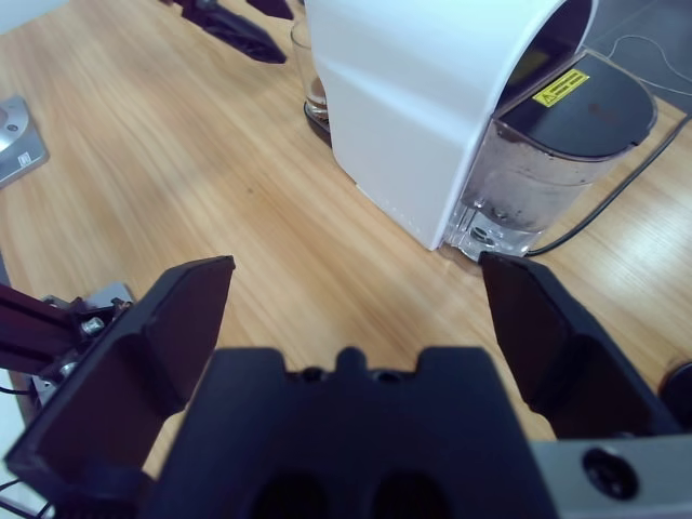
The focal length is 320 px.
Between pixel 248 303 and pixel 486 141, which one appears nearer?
pixel 486 141

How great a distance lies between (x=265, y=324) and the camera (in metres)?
0.315

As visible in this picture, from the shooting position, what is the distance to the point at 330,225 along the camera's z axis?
1.193 feet

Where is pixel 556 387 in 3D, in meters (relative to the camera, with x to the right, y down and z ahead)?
(0.050, 0.028, 0.080)

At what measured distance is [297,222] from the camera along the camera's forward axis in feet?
1.203

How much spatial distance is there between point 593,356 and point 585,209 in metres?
0.365

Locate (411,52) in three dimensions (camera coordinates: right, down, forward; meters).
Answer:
(0.037, -0.145, 0.209)

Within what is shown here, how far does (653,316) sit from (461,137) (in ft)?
0.881

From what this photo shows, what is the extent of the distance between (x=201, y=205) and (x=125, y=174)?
0.404 ft

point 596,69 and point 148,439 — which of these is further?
point 596,69

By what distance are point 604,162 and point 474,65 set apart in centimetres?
9.2

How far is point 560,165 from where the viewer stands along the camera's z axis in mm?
183

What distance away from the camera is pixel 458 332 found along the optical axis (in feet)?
0.999

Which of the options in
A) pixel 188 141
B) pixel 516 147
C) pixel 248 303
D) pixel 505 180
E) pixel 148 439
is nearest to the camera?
pixel 148 439

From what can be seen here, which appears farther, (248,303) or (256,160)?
(256,160)

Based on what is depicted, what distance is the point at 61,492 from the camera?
0.050m

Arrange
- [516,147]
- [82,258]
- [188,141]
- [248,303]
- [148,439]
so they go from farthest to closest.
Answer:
[188,141] → [82,258] → [248,303] → [516,147] → [148,439]

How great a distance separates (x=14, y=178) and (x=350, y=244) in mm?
466

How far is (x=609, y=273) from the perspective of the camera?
325 millimetres

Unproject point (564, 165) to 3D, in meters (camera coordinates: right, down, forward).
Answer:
(0.120, -0.062, 0.182)

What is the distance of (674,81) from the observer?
154.6cm

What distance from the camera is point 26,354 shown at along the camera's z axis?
0.786 ft

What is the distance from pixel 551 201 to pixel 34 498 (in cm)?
47.0
